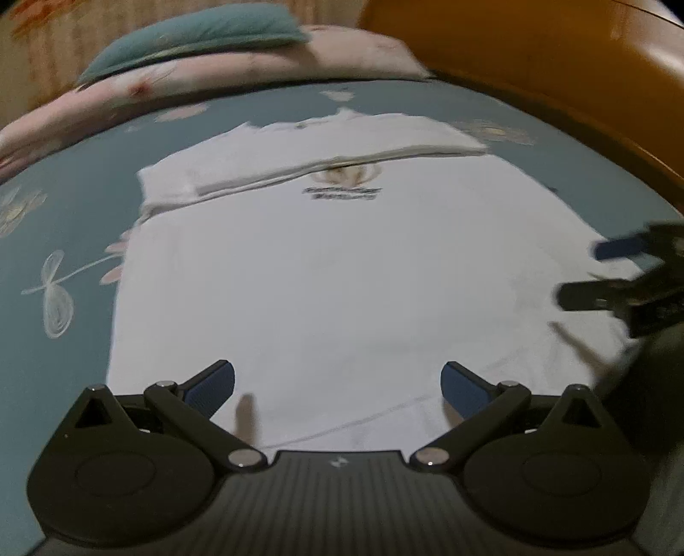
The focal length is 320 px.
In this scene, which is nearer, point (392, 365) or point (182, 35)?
point (392, 365)

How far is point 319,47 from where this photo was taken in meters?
0.770

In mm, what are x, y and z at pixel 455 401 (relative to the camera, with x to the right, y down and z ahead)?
(49, 48, 122)

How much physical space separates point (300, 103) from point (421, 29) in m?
0.851

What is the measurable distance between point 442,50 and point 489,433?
1303mm

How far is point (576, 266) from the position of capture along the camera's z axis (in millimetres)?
233

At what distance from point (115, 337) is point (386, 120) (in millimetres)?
504

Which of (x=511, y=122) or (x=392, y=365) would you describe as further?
(x=511, y=122)

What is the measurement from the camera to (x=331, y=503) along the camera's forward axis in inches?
1.87

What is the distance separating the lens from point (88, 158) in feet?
1.601

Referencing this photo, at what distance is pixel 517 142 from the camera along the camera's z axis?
480 millimetres

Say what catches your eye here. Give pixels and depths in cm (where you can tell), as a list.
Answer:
- bed (64, 223)
- white T-shirt (334, 274): 22.6 cm

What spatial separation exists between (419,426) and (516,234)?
20.8 cm

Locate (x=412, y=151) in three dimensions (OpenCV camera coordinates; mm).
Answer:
(94, -175, 374)

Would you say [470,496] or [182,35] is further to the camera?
[182,35]

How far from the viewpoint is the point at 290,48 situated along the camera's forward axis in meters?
0.739

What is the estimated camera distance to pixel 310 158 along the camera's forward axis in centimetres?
35.3

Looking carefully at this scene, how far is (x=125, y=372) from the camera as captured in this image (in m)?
0.165
